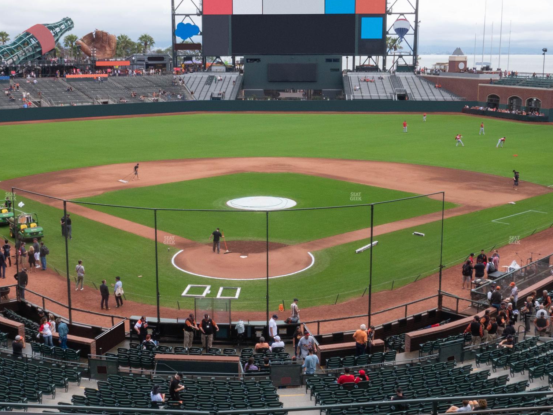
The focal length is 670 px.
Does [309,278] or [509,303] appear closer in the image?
[509,303]

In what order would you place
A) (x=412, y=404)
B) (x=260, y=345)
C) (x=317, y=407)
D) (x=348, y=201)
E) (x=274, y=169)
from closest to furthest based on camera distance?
(x=317, y=407) < (x=412, y=404) < (x=260, y=345) < (x=348, y=201) < (x=274, y=169)

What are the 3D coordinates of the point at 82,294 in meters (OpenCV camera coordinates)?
(-7.20, 3.25, 24.65)

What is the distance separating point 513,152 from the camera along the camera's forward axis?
58.0 metres

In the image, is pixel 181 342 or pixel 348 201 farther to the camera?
pixel 348 201

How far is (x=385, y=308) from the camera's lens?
78.6 ft

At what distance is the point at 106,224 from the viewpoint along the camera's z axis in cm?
3324

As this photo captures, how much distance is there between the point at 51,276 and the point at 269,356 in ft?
39.7

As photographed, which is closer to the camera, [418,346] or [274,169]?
[418,346]

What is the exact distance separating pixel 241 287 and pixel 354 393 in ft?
35.1

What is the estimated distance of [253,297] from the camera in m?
24.0

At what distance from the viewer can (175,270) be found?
2638cm

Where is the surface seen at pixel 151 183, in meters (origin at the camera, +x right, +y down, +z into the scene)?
(-8.30, -1.61, 44.09)

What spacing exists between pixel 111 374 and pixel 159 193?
24182mm

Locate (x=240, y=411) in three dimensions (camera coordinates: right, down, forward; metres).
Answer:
(-0.42, 2.39, 7.84)

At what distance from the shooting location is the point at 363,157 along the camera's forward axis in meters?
55.2

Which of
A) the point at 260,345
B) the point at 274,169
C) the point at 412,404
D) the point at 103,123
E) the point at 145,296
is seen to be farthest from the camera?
the point at 103,123

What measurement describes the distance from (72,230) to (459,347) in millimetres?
19938

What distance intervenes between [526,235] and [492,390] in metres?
19.9

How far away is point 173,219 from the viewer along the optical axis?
33771mm

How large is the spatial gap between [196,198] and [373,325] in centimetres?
1912

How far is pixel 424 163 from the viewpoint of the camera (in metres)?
52.4

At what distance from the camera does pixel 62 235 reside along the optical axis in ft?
103
